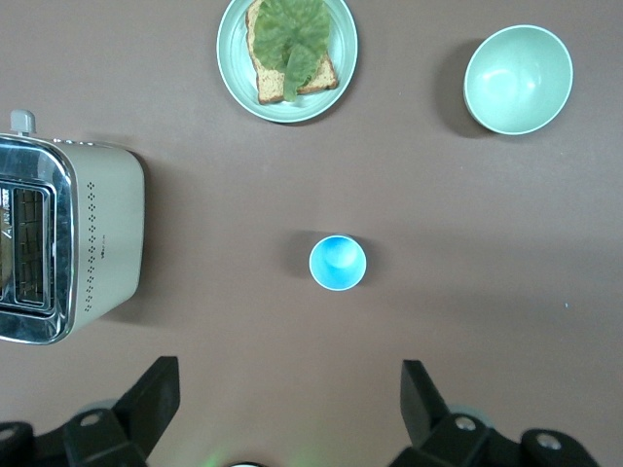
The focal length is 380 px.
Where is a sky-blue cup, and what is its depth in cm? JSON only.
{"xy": [336, 258], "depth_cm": 59.3}
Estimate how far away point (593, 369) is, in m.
0.601
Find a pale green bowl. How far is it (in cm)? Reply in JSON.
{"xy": [520, 70], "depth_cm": 51.9}
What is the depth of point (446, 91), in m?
0.546
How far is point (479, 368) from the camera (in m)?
0.615
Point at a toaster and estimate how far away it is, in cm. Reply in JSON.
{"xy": [72, 195], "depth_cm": 43.1}
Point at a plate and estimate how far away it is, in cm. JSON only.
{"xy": [237, 68], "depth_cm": 54.9}
